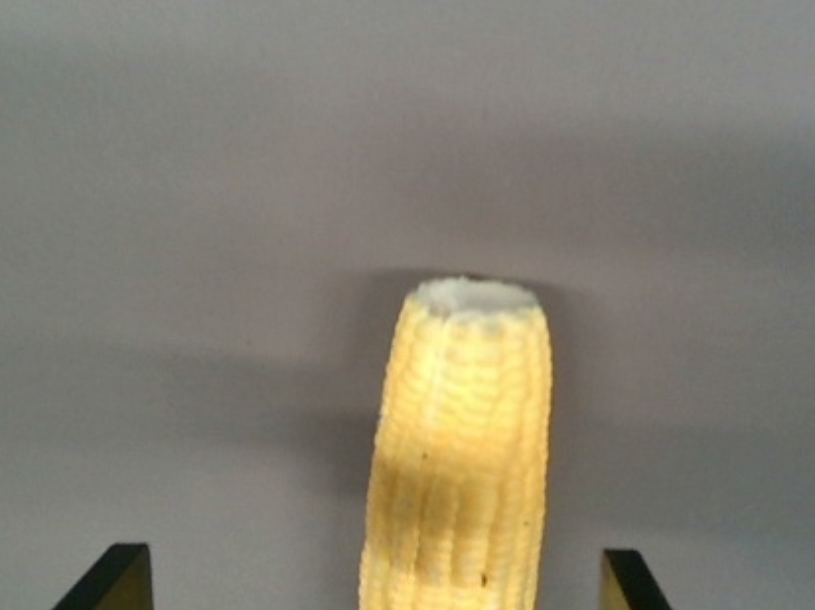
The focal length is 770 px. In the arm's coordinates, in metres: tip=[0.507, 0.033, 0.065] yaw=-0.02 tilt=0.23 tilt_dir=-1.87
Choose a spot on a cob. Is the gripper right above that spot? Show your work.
Cob: at (452, 512)
Spot straight below the gripper: (394, 495)
Error right in the picture ≈ 0.014 m
Error up in the picture ≈ -0.002 m
Picture right, in the arm's axes = (cos(yaw), sin(yaw)) = (cos(-0.02), sin(-0.02)) = (1.000, -0.020)
Picture up, in the arm's axes = (-sin(yaw), cos(yaw)) = (0.020, 1.000)
Move = error right · picture right + error up · picture up = 0.014 · (1.000, -0.020) + (-0.002) · (0.020, 1.000) = (0.014, -0.002) m
New position = tip + move = (0.507, 0.033) + (0.014, -0.002) = (0.521, 0.031) m
Distance to move = √(0.014² + (-0.002)²) = 0.014 m
Lined up (within 0.02 m)? 0.014 < 0.02, so yes
